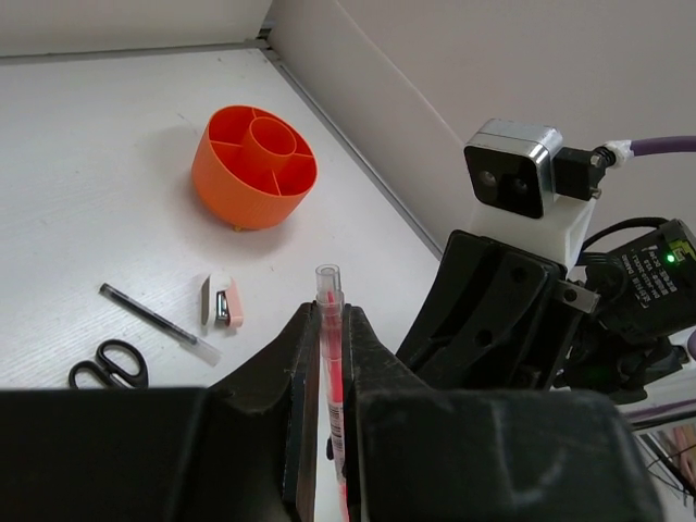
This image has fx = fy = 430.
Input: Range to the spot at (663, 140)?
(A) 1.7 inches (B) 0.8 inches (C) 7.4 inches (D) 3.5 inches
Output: (C) 7.4 inches
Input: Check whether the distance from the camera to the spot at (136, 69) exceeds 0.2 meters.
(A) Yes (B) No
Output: (A) Yes
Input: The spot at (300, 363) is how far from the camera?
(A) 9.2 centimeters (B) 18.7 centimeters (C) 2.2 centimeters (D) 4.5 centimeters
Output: (A) 9.2 centimeters
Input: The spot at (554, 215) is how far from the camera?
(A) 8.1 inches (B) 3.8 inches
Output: (A) 8.1 inches
